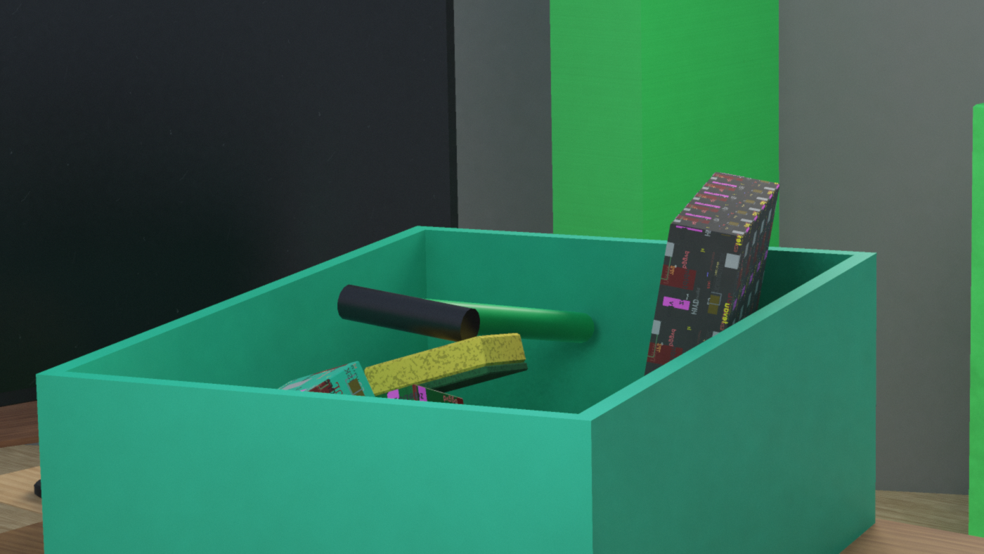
What's the camera depth reading for the hammer at <460, 317>?
2.31 meters.
What's the distance from my viewpoint to the monitor at <204, 156>?
2.63 meters.
Need the farther of pixel <843, 51> and pixel <743, 491> from the camera.
Pixel <843, 51>.
depth check: pixel <516, 226> beyond pixel <39, 545>?
Yes.
Work out how far the sponge at <451, 365> is from the camera's viewpoint.
2.27 meters.
How far away does pixel <780, 85> sit from the point where this was shot?
5.87 meters.
Pixel <869, 349> is how far from the camera?
2.49 meters.
Guess how far pixel <811, 268> is from the lens.
2.50 meters.
